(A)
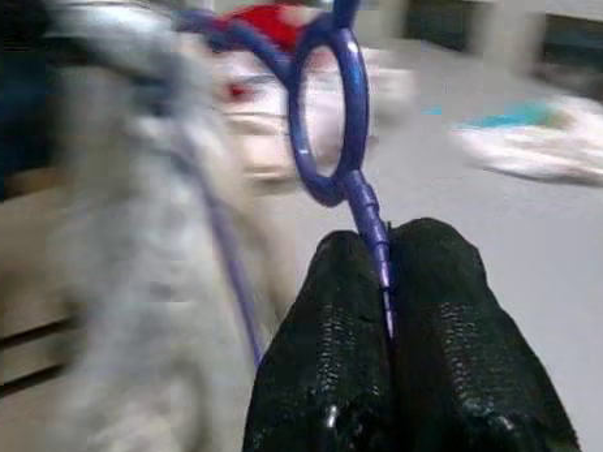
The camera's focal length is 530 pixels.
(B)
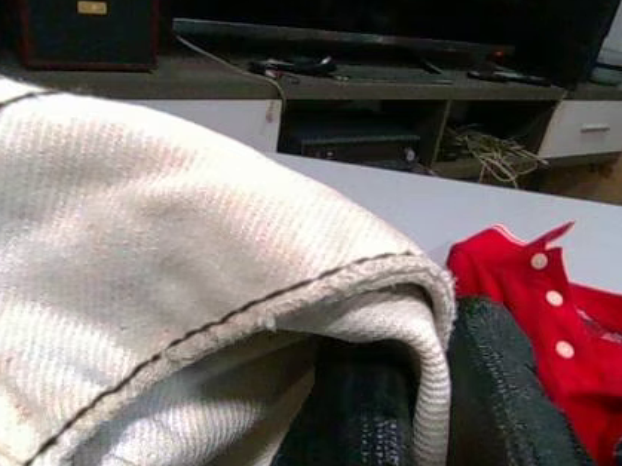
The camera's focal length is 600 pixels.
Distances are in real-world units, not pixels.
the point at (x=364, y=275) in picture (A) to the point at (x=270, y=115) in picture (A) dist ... 44 cm
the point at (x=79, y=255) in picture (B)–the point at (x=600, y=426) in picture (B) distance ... 33 cm
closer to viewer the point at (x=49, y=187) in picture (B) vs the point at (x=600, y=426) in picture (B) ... the point at (x=49, y=187) in picture (B)
